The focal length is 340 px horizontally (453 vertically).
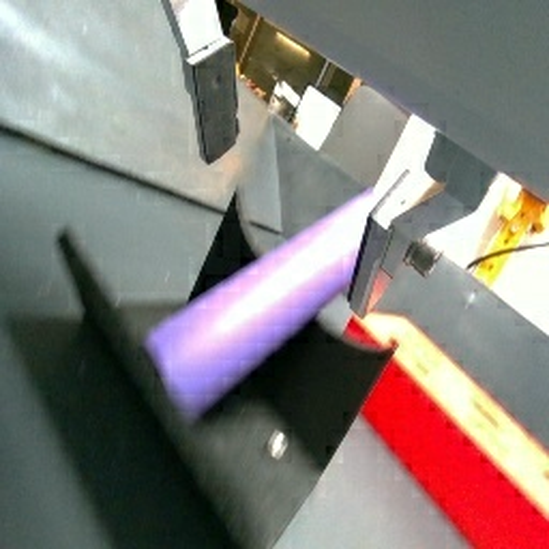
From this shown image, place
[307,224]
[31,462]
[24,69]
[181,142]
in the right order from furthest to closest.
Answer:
[307,224] > [181,142] > [24,69] > [31,462]

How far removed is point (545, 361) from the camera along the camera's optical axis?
477mm

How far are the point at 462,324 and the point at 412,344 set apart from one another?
23.2cm

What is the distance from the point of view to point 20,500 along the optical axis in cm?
9.8

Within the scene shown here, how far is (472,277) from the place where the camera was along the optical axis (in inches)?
21.11

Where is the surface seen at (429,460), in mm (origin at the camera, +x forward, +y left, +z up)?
(256, -125, -107)

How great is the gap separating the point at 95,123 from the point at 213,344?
0.889ft

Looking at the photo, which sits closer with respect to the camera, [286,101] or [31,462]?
[31,462]

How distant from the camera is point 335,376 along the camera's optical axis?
17.9 centimetres

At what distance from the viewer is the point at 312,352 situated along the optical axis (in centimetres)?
18.6

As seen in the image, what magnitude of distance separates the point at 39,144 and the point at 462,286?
578 mm

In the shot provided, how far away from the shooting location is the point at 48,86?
0.935ft

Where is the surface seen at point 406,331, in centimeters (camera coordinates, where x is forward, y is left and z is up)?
(39.1, -16.2, -5.0)

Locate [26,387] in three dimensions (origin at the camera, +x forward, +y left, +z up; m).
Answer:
(0.124, 0.090, -0.032)

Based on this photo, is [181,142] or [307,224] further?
[307,224]

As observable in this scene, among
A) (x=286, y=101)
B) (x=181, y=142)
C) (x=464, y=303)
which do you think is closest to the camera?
(x=181, y=142)

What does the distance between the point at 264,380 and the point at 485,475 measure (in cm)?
17.2

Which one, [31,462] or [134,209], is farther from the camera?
[134,209]

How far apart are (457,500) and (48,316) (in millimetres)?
281

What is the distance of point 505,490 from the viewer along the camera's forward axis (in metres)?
0.23

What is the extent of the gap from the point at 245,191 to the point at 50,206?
14.14 inches

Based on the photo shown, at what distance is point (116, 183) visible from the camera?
1.082 feet

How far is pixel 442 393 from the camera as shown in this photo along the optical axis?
10.95 inches
